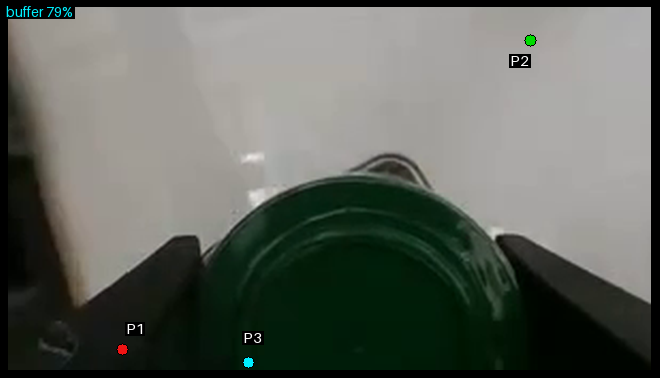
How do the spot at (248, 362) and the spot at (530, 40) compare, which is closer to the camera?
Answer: the spot at (248, 362)
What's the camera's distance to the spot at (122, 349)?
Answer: approximately 70 mm
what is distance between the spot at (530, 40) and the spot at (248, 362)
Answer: approximately 323 mm
